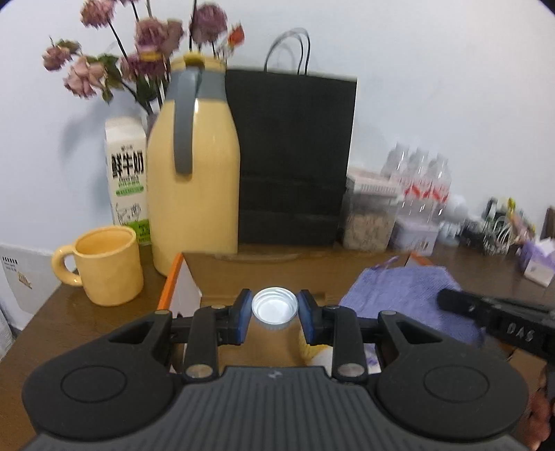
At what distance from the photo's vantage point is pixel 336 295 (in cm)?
35.4

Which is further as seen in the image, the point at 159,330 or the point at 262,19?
the point at 262,19

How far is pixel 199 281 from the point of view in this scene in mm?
310

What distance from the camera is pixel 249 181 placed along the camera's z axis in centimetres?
45.4

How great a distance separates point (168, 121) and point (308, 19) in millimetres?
410

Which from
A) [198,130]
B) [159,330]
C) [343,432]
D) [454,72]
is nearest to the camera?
[343,432]

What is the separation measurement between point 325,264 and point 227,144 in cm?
20.1

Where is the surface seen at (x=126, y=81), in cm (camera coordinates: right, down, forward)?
(-26.6, -26.8, 34.6)

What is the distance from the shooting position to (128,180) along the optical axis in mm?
381

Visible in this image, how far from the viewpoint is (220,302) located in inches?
12.48

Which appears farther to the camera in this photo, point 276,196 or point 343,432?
point 276,196

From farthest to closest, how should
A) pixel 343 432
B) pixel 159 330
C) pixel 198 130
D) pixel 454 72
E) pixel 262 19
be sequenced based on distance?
pixel 454 72, pixel 262 19, pixel 198 130, pixel 159 330, pixel 343 432

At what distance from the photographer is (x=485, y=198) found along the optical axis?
0.610m

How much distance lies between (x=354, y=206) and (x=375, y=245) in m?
0.094

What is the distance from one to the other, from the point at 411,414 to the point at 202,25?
0.438 meters

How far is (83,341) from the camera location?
215 mm

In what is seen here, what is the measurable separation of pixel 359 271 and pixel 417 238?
237 mm

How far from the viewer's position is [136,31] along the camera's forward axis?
248mm

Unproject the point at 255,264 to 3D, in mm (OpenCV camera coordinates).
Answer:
(-24, 40, 313)

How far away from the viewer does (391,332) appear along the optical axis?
7.9cm

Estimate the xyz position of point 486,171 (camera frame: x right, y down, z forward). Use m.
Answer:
(0.640, -0.182, 0.574)

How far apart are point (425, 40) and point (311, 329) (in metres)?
0.711

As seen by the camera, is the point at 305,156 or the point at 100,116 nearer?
the point at 305,156
